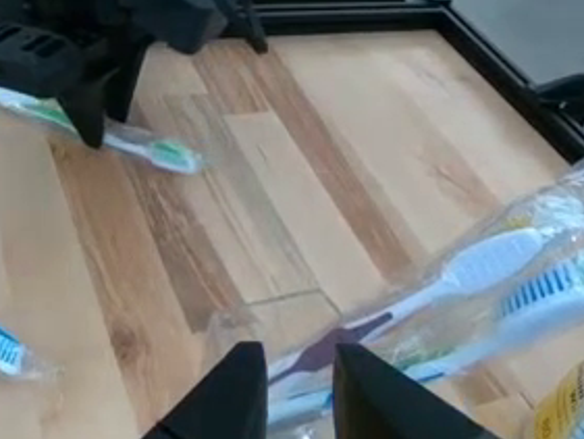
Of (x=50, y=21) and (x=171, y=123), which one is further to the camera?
(x=171, y=123)

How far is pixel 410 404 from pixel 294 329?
0.305 m

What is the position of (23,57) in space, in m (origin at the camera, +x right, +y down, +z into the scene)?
(-0.139, -0.084, 0.342)

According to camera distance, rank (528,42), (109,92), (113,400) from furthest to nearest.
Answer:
(528,42) > (109,92) > (113,400)

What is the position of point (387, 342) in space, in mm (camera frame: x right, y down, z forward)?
(34, 44, 244)

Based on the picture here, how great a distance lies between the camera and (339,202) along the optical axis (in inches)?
18.57

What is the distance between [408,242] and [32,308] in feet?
0.805

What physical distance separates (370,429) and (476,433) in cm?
1.4

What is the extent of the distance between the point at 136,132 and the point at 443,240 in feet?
0.740

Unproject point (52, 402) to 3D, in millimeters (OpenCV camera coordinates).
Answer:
(-116, 88, 314)

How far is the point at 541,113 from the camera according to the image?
60.0cm

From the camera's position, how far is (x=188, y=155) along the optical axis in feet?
1.527

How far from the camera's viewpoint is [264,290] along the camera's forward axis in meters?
0.399

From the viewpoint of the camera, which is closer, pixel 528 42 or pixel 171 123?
pixel 171 123

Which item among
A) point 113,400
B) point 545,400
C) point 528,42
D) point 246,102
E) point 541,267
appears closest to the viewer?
point 541,267

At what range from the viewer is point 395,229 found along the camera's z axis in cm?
46.6

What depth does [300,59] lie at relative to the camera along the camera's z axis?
597mm

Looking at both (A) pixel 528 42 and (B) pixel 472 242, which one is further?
(A) pixel 528 42

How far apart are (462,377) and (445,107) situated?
0.917 ft

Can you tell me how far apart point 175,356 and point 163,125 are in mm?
197

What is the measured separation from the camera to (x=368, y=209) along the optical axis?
1.561ft

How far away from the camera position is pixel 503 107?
0.619 meters

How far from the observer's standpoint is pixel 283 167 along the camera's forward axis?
1.592ft
